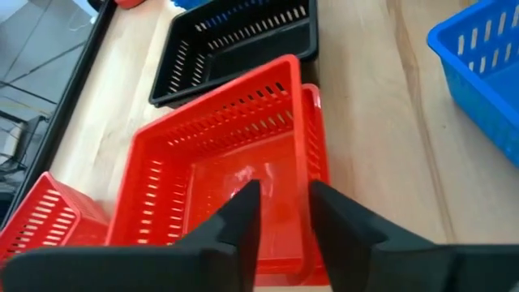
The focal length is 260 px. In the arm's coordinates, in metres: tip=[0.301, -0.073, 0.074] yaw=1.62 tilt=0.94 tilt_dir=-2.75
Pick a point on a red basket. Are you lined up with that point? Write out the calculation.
Red basket: at (244, 135)
Where the gripper would land if lowered straight down: (331, 234)
Gap right in the image ~ -0.046 m
Gap up in the image ~ 0.067 m
Image right, in the arm's axes = (cos(yaw), sin(yaw)) = (cos(1.62), sin(1.62)) = (-0.049, 0.999)
Image up, in the arm's axes = (-sin(yaw), cos(yaw)) = (-0.999, -0.049)
Move = gap right * image right + gap up * image up = -0.046 * (-0.049, 0.999) + 0.067 * (-0.999, -0.049) = (-0.065, -0.049) m
Goal = tip + move = (0.301, -0.073) + (-0.065, -0.049) = (0.236, -0.122) m
Length of the move = sqrt((-0.065)**2 + (-0.049)**2) = 0.081 m
Lined up (within 0.02 m)? 0.081 >= 0.02, so no
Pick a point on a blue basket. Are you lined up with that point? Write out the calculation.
Blue basket: at (474, 40)
Where the gripper would land if lowered straight down: (331, 234)
Gap right in the image ~ 0.107 m
Gap up in the image ~ 0.095 m
Image right, in the arm's axes = (cos(yaw), sin(yaw)) = (cos(1.62), sin(1.62)) = (-0.049, 0.999)
Image up, in the arm's axes = (-sin(yaw), cos(yaw)) = (-0.999, -0.049)
Move = gap right * image right + gap up * image up = 0.107 * (-0.049, 0.999) + 0.095 * (-0.999, -0.049) = (-0.100, 0.102) m
Goal = tip + move = (0.301, -0.073) + (-0.100, 0.102) = (0.201, 0.029) m
Length of the move = sqrt((-0.100)**2 + 0.102**2) = 0.143 m
Lined up (within 0.02 m)? 0.143 >= 0.02, so no
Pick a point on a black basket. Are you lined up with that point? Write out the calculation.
Black basket: at (233, 33)
Where the gripper would land if lowered straight down: (331, 234)
Gap right in the image ~ -0.071 m
Gap up in the image ~ 0.210 m
Image right, in the arm's axes = (cos(yaw), sin(yaw)) = (cos(1.62), sin(1.62)) = (-0.049, 0.999)
Image up, in the arm's axes = (-sin(yaw), cos(yaw)) = (-0.999, -0.049)
Move = gap right * image right + gap up * image up = -0.071 * (-0.049, 0.999) + 0.210 * (-0.999, -0.049) = (-0.206, -0.081) m
Goal = tip + move = (0.301, -0.073) + (-0.206, -0.081) = (0.095, -0.154) m
Length of the move = sqrt((-0.206)**2 + (-0.081)**2) = 0.221 m
Lined up (within 0.02 m)? 0.221 >= 0.02, so no
